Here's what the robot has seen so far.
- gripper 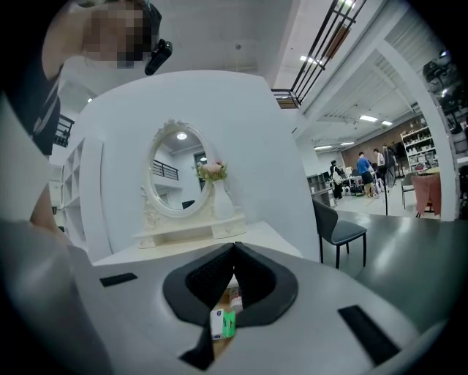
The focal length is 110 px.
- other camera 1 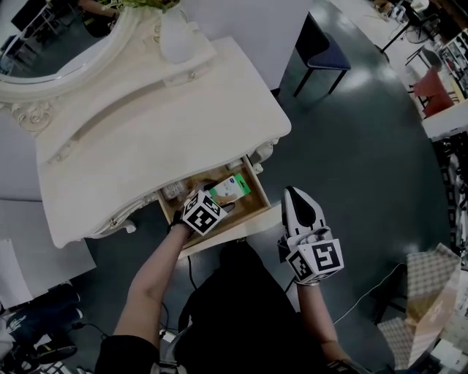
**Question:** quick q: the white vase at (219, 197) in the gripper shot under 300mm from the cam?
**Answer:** no

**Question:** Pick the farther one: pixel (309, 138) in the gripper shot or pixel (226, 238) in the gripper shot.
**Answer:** Pixel (309, 138) in the gripper shot is further away.

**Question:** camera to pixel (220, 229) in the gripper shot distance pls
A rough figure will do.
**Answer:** The depth is 522mm.

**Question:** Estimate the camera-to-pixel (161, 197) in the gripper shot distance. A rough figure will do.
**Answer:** The camera is 691mm from pixel (161, 197) in the gripper shot.

